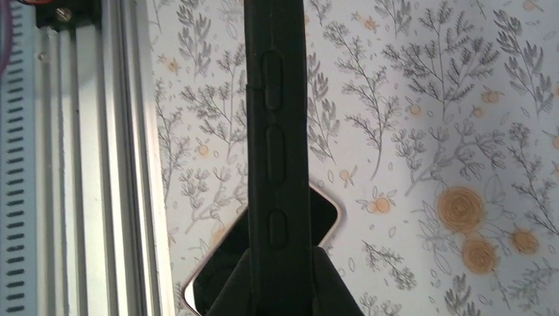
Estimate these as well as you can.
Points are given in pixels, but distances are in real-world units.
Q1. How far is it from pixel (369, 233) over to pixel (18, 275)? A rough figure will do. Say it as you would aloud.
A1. Thirty-four centimetres

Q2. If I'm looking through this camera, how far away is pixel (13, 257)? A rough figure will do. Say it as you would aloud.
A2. Thirty-three centimetres

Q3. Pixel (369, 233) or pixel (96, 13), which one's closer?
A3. Pixel (369, 233)

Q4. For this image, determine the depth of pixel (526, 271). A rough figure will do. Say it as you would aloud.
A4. Twenty-seven centimetres

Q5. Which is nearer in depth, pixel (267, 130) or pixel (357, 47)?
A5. Pixel (267, 130)

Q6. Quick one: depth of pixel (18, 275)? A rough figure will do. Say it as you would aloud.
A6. Thirty-two centimetres

